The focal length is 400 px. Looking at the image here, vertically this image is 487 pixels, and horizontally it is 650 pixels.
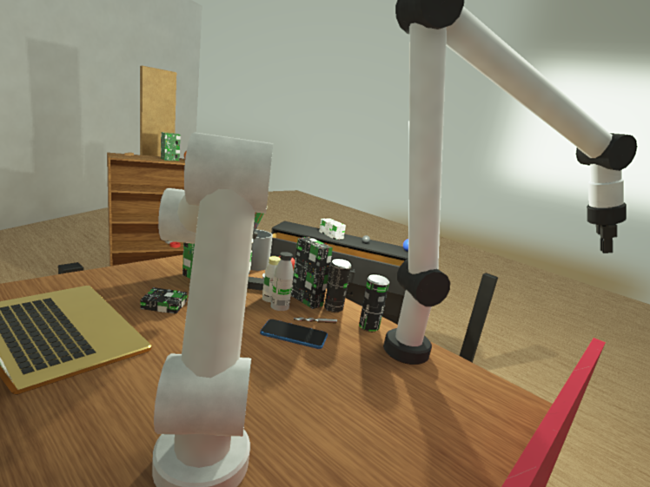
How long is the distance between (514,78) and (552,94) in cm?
10.1

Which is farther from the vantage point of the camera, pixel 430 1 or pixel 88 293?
pixel 88 293

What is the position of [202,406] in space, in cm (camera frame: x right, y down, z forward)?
(-14.5, 19.5, 47.6)

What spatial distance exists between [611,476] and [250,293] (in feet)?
6.113

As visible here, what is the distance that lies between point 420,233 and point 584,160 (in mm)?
489

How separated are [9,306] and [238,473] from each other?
661 mm

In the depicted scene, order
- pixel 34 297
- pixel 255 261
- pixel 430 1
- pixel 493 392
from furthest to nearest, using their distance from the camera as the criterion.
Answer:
pixel 255 261
pixel 34 297
pixel 493 392
pixel 430 1

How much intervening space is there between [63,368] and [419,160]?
0.729 metres

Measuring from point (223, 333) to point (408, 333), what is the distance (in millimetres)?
494

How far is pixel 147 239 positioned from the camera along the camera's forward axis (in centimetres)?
268.3

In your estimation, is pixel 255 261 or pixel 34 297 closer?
pixel 34 297

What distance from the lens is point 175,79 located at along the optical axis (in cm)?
260.6

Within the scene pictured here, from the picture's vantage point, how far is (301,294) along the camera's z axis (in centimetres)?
108.8

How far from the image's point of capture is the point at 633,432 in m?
2.091

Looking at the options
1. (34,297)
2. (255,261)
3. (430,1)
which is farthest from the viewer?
(255,261)

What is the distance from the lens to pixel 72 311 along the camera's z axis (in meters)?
0.863

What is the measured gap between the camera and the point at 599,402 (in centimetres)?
231.0

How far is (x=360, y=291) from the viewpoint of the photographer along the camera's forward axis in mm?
2015

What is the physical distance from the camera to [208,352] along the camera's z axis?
0.494 m

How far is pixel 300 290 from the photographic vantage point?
3.573ft

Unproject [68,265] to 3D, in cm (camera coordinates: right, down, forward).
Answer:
(-121.5, 10.4, 190.5)

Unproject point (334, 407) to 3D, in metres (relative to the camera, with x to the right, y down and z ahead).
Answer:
(0.018, 0.292, 0.710)

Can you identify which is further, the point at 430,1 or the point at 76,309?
the point at 76,309
